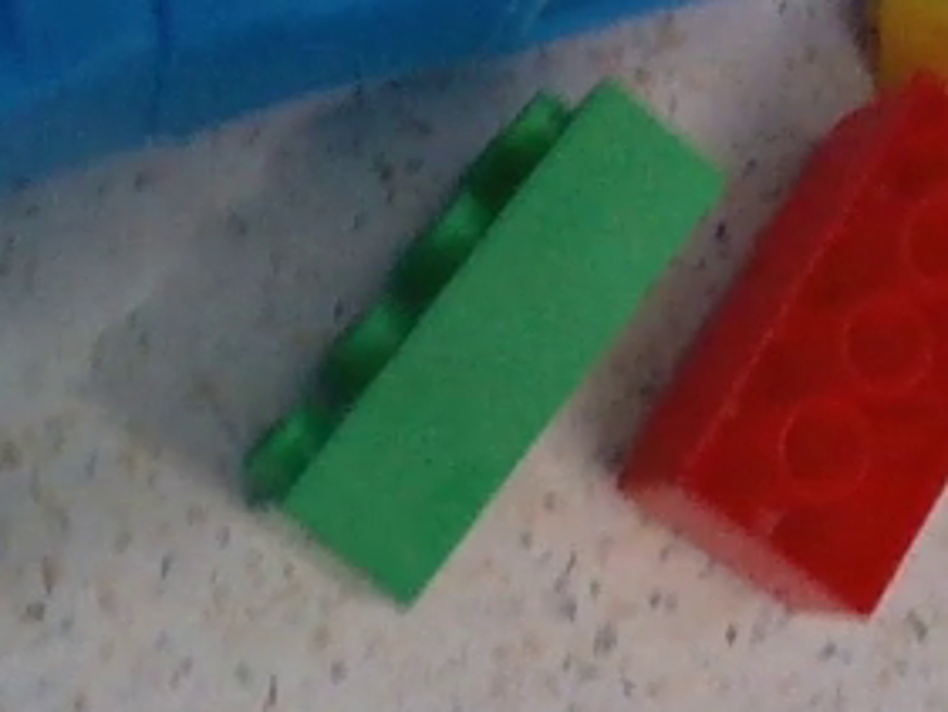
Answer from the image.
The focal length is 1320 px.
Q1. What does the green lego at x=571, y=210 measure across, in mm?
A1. 26 mm, roughly.

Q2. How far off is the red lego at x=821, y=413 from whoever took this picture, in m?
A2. It's about 0.165 m away.

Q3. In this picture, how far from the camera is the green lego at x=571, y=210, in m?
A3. 0.150 m, roughly.

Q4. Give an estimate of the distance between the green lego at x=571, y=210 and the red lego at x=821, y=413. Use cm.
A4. approx 4.4 cm

